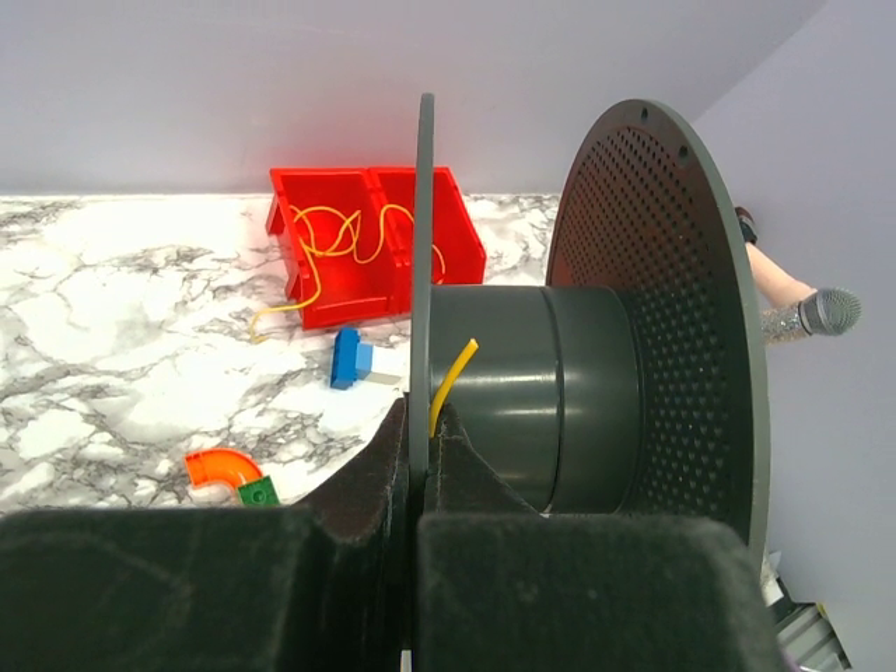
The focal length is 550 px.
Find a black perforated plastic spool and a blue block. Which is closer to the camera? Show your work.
Black perforated plastic spool: pixel (648, 231), depth ≈ 15.2 cm
Blue block: pixel (343, 374), depth ≈ 60.6 cm
Compare the depths: 15.2 < 60.6
Answer: black perforated plastic spool
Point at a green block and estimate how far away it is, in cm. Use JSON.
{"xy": [259, 493], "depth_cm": 51.6}
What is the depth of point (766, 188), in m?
0.80
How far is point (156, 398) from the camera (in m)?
0.54
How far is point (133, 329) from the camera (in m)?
0.56
